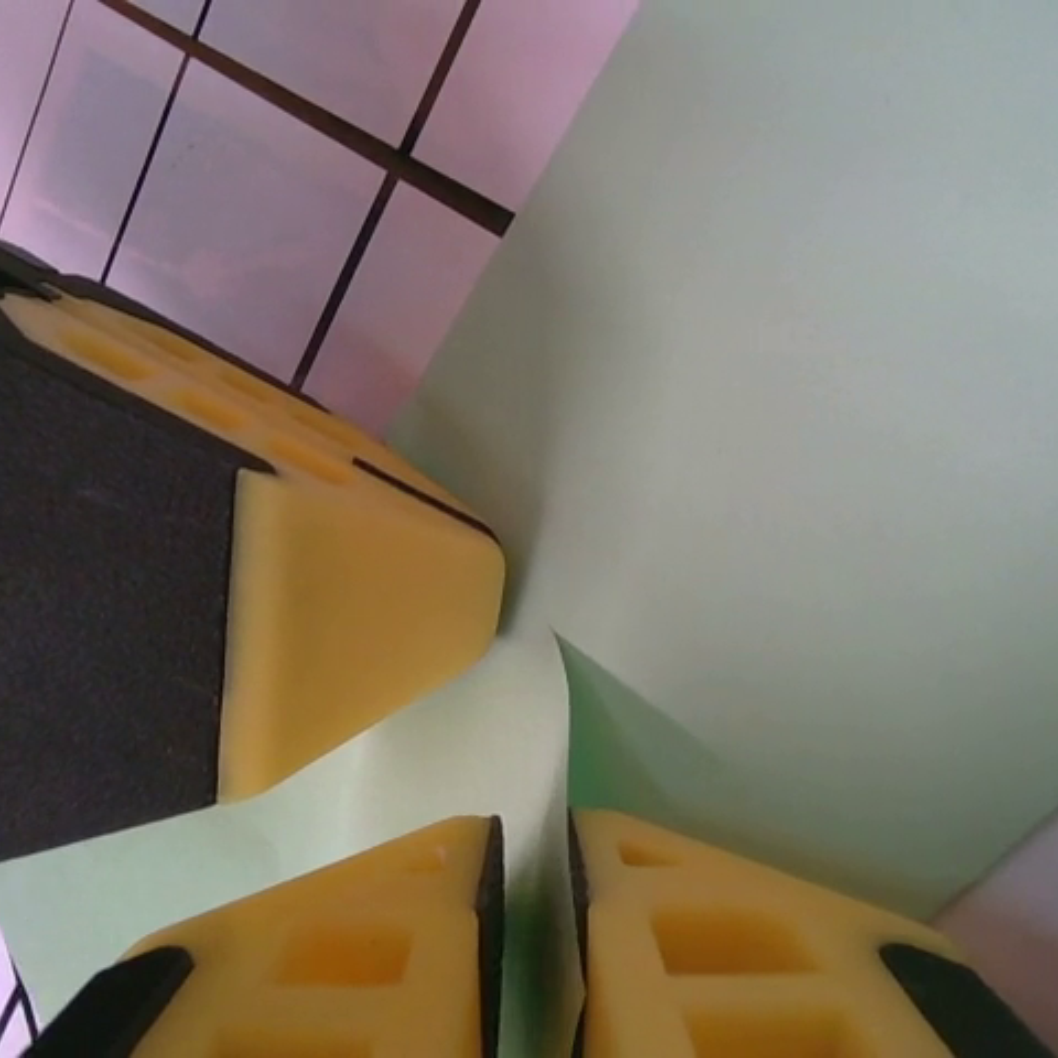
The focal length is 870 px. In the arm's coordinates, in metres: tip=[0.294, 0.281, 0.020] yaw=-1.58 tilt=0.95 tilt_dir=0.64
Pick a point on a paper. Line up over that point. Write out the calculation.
Paper: pixel (869, 397)
Spot straight below the gripper: (563, 855)
Offset right in the image ≈ 0.038 m
Offset up in the image ≈ 0.045 m
Image right, in the arm's axes = (cos(yaw), sin(yaw)) = (cos(-1.58), sin(-1.58)) = (-0.009, -1.000)
Image up, in the arm's axes = (-sin(yaw), cos(yaw)) = (1.000, -0.009)
Move = offset right × image right + offset up × image up = 0.038 × (-0.009, -1.000) + 0.045 × (1.000, -0.009) = (0.045, -0.038) m
Goal = tip + move = (0.294, 0.281) + (0.045, -0.038) = (0.339, 0.243) m
Length of the move = √(0.045² + (-0.038)²) = 0.059 m
Lined up before the move (within 0.02 m)? 0.059 ≥ 0.02, so no
